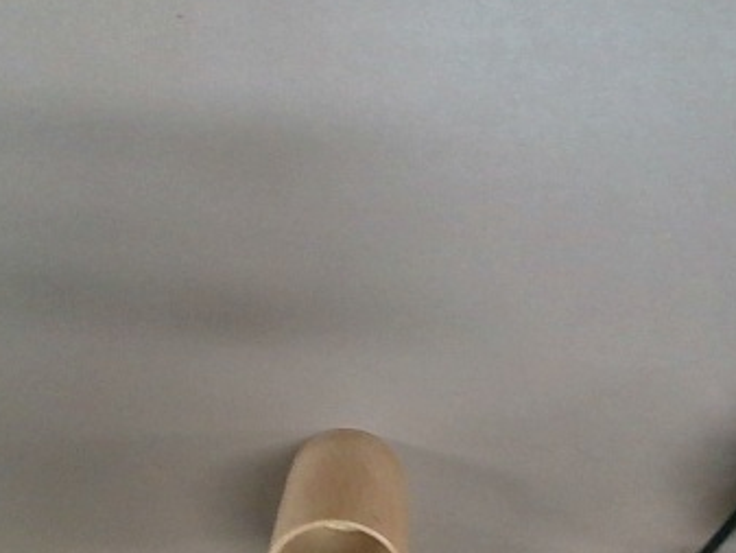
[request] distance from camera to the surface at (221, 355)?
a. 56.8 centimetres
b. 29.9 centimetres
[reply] a
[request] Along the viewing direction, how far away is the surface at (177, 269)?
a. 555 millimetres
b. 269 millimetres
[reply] a
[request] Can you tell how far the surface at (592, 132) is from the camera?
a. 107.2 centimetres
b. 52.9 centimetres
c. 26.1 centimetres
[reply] b
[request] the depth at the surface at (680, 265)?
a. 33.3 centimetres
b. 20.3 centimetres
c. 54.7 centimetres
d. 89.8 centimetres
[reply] c
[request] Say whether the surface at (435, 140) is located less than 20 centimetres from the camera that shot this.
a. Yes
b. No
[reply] b
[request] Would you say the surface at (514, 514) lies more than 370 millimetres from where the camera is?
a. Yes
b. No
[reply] a
